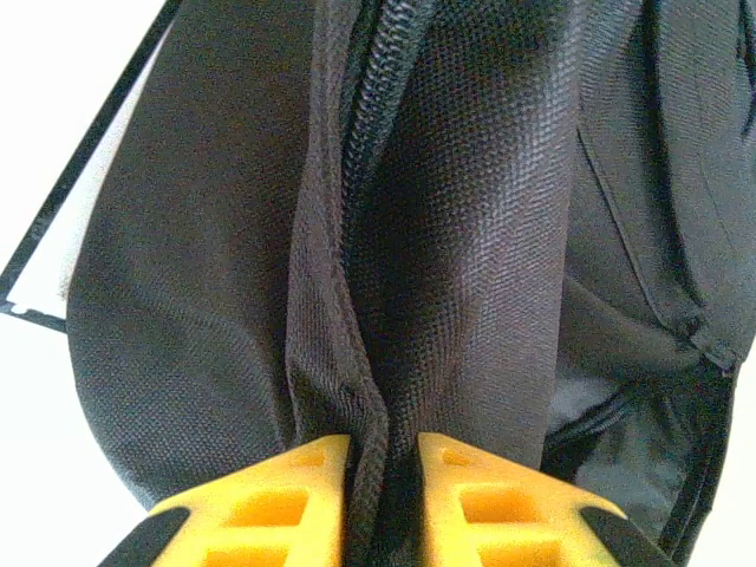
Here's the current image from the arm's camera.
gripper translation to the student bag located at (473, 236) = 17 mm to the right, 42 mm up, 14 mm forward
